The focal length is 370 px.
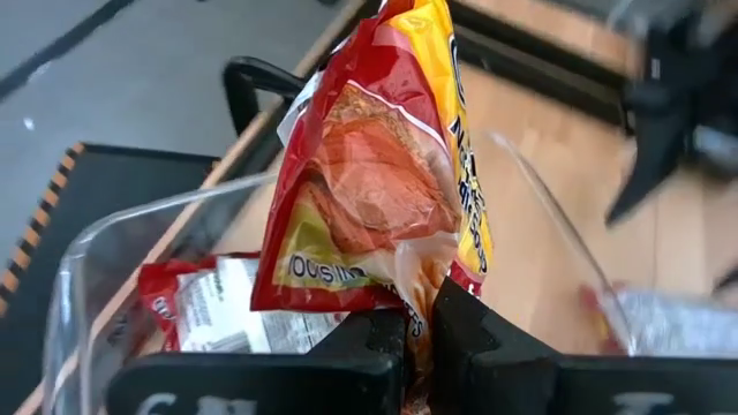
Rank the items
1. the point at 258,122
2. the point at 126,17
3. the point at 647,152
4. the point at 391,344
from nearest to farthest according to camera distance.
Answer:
1. the point at 391,344
2. the point at 647,152
3. the point at 258,122
4. the point at 126,17

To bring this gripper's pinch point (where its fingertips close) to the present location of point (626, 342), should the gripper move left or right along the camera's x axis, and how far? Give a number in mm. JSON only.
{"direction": "right", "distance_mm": 172}

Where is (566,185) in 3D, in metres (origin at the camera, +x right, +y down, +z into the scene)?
(0.186, -0.025, 0.355)

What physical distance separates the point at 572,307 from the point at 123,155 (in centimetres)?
136.7

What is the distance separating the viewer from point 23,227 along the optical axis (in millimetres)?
1069

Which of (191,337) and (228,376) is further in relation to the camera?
(191,337)

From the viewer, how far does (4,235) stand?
3.450 feet

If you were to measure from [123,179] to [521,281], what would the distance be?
4.167 feet

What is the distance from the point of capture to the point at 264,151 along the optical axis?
1.017 feet

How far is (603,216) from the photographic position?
1.133 ft

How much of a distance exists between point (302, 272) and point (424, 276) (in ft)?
0.090

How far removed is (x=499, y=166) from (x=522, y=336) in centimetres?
31.0

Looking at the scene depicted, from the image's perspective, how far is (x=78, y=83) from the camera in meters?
1.338

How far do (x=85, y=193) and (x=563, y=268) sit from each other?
132.9cm

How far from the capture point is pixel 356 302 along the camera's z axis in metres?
0.081

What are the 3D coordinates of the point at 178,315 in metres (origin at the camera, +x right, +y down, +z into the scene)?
(-0.105, 0.056, 0.200)

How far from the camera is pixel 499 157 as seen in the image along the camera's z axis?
0.358 meters

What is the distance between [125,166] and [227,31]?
749 mm

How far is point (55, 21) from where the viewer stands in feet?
4.778

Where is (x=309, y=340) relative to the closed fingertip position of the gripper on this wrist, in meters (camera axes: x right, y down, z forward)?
(-0.045, 0.054, 0.099)

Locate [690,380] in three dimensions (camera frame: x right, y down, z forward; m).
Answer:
(0.030, 0.016, 0.035)

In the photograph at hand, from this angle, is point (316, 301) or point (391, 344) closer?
point (391, 344)

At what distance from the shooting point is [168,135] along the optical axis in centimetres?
129.4

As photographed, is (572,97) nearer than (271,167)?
No

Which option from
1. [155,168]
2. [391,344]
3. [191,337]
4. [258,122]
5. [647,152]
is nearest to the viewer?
[391,344]

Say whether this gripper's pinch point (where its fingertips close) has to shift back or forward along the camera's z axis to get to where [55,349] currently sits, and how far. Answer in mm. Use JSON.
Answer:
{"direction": "forward", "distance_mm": 43}

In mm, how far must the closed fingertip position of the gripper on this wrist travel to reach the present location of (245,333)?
129
